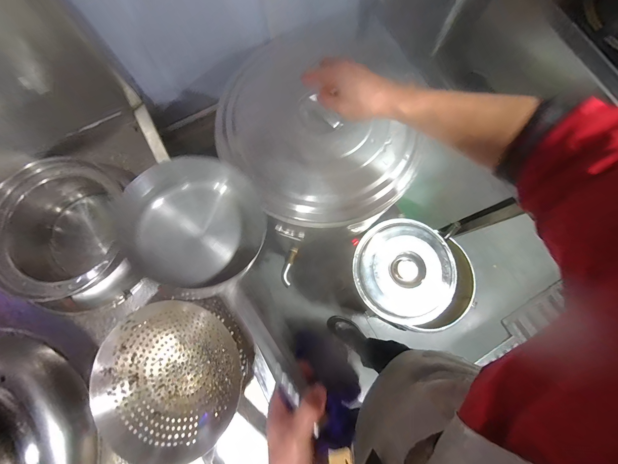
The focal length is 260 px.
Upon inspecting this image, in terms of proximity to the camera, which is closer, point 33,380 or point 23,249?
point 33,380

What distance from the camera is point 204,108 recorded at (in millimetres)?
902

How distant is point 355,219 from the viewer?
24.64 inches

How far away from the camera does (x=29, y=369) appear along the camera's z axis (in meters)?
0.548

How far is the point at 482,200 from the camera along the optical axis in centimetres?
93.4

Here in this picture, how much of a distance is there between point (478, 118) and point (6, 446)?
95.7 cm

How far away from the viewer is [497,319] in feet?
4.676

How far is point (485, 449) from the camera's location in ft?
0.764

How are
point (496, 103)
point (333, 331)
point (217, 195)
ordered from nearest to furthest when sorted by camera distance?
1. point (496, 103)
2. point (217, 195)
3. point (333, 331)

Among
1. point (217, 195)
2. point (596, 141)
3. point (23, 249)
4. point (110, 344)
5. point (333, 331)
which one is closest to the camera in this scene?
point (596, 141)

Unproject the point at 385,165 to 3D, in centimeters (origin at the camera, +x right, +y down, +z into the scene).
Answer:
(18.5, -16.0, 63.3)

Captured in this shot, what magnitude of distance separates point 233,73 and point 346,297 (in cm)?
108.2

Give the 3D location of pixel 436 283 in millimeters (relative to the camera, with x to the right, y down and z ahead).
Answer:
(417, 169, 858)

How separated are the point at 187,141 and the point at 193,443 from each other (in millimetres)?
845

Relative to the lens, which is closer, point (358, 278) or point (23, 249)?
point (23, 249)

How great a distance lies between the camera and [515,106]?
30.9 cm

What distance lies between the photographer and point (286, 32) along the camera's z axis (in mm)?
779

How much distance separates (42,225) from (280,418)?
0.727m

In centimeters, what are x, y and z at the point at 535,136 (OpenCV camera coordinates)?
(25.8, -10.9, 30.0)

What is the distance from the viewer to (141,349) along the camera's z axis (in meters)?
0.571

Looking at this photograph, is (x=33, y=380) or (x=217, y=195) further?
(x=33, y=380)

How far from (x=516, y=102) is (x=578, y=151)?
0.297ft

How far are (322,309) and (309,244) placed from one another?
1.151 feet
